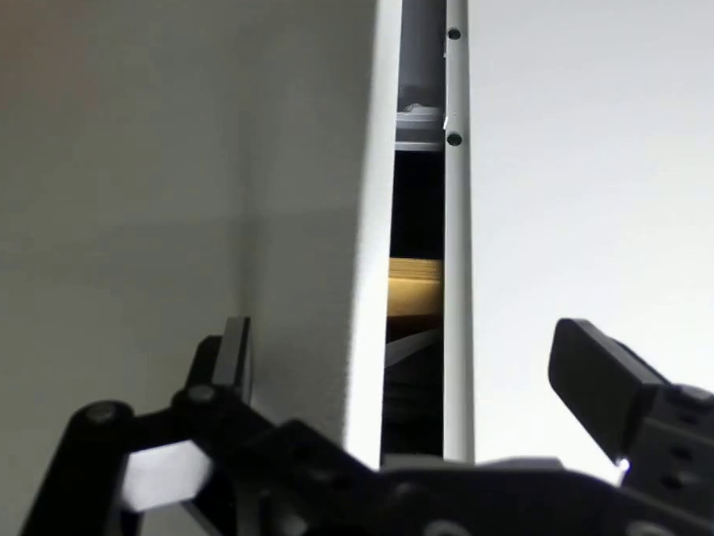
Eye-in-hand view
farther from viewpoint the spot at (450, 408) vs the spot at (682, 483): The spot at (450, 408).
camera-to-spot at (540, 275) distance: 48.8cm.
the closed leaf at (629, 143) range from camera: 54.6cm.
the closed leaf at (629, 143) → the spot at (673, 519) length: 53.5cm.
depth to the spot at (673, 519): 7.9cm.
the spot at (469, 444)/the spot at (606, 236) farther from lens: The spot at (606, 236).
